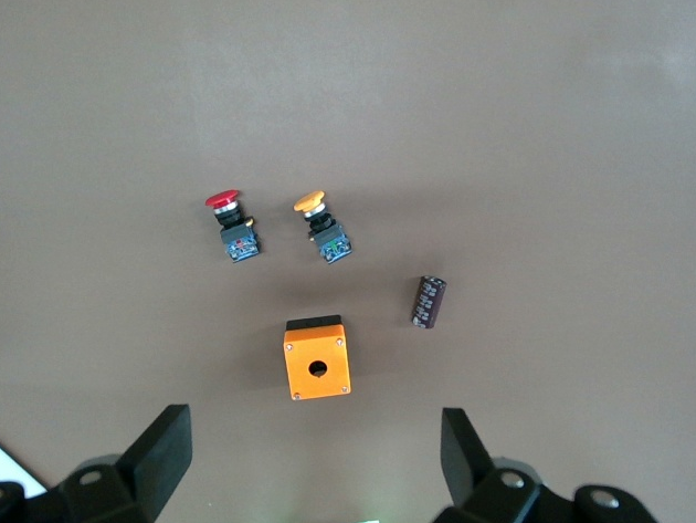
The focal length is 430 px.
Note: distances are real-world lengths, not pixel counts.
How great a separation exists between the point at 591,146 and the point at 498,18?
19.1cm

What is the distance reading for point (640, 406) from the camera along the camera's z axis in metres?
0.640

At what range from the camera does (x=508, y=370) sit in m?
0.602

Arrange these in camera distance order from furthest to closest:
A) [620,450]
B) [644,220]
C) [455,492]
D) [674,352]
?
1. [620,450]
2. [674,352]
3. [644,220]
4. [455,492]

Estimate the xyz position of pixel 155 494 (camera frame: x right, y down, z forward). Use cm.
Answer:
(-5.6, 6.8, 12.4)

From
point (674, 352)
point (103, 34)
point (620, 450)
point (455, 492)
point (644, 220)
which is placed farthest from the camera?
point (620, 450)

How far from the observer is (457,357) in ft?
1.935

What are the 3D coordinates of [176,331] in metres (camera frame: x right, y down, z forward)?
(-0.220, 0.089, 0.545)

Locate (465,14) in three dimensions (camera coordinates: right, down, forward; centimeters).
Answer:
(13.0, -27.2, 46.9)

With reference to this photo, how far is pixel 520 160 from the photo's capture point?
51.9 centimetres

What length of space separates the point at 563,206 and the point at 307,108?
341 millimetres

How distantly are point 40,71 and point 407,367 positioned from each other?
55.3cm

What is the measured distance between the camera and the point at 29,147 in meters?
0.470

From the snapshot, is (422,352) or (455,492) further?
(422,352)

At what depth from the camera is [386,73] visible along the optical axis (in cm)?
47.9

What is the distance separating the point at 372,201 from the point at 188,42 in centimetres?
26.6

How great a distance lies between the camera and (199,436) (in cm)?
59.1

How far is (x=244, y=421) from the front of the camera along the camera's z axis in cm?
59.1

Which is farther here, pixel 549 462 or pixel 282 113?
pixel 549 462

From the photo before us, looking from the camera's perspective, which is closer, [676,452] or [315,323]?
[315,323]

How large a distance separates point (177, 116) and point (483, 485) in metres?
0.483

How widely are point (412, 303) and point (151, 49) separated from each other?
0.421 m

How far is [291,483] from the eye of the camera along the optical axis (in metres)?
0.627
